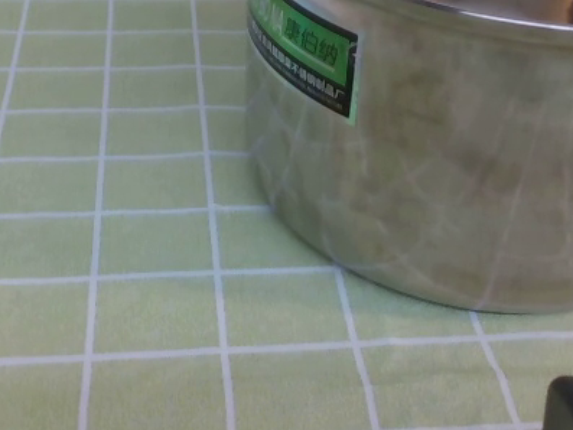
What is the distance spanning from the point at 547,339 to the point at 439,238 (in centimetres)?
6.2

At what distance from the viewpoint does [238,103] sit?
0.472 m

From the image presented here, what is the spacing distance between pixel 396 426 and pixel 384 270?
0.069m

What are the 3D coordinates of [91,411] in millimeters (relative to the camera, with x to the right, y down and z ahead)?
(-68, 69, 304)

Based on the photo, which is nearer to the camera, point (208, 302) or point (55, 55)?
point (208, 302)

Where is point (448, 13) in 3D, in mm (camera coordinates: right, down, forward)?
(48, -61, 264)

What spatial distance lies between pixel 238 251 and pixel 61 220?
8.1 cm

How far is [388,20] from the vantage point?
0.278m

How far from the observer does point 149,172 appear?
41.8 centimetres

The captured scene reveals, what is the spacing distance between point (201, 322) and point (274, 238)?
6.1 cm

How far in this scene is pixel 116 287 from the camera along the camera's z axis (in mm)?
354

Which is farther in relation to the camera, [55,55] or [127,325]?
[55,55]

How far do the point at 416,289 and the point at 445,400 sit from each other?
0.168 ft

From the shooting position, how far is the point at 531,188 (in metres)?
0.306

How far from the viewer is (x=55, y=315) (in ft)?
1.114

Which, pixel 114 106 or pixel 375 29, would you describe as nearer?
pixel 375 29

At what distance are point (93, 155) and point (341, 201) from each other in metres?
0.143

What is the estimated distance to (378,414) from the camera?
1.020 ft

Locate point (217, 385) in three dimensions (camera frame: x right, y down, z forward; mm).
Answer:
(-25, 62, 316)

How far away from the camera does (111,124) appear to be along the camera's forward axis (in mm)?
448

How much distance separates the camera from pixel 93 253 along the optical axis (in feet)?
1.213
